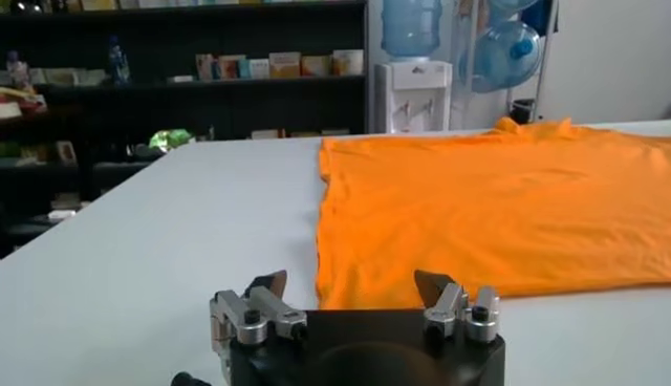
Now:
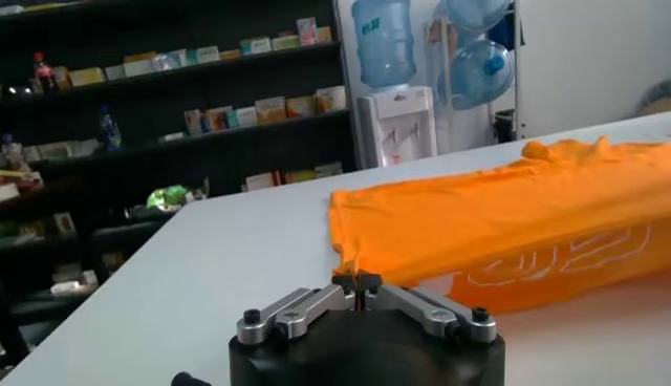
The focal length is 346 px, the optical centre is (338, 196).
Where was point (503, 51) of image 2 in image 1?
[534, 36]
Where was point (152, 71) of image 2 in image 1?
[166, 6]
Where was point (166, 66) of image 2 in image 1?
[181, 2]
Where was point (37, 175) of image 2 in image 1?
[40, 98]
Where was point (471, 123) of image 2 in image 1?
[487, 108]
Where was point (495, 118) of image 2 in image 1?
[513, 106]
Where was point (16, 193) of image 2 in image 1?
[17, 113]
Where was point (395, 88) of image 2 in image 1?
[415, 60]
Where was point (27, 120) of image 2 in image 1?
[35, 40]
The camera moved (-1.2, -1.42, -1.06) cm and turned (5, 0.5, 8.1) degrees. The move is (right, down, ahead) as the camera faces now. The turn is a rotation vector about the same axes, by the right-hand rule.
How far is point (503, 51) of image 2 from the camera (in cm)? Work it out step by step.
Match in image 1: (534, 36)
Lens distortion: small
With the camera's turn undone = (534, 36) rotated by (-5, -0.5, -8.1) degrees = (501, 48)
Shift in y = 48 - 51 = -3 px, too small to triangulate
Estimated depth ≈ 153.2 cm
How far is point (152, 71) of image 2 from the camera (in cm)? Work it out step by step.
Match in image 1: (166, 6)
Lens distortion: small
With the camera's turn undone = (166, 6) rotated by (-5, -0.5, -8.1) degrees = (147, 68)
Shift in x = 147 - 152 = -5 px, too small to triangulate
Estimated depth ≈ 158.6 cm
